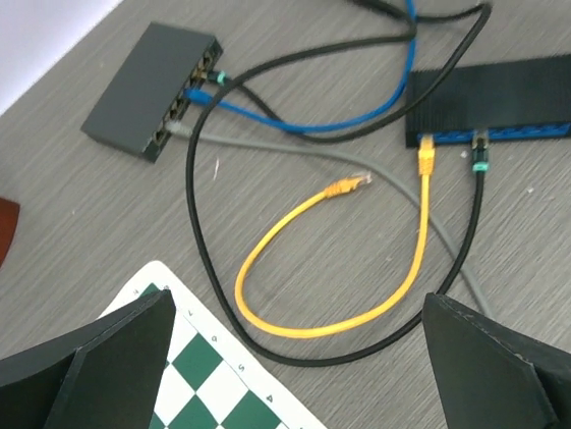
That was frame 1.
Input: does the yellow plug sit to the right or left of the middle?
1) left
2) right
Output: 2
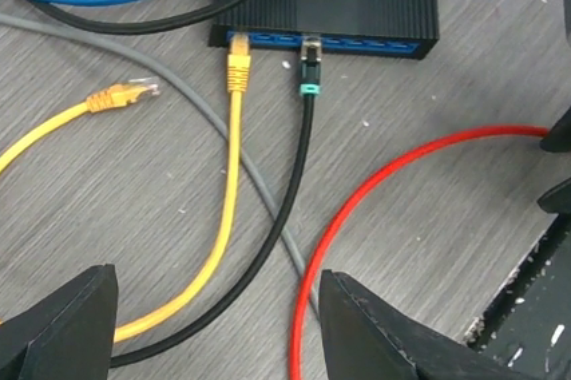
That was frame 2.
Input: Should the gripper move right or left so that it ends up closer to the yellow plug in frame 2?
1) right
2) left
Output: 2
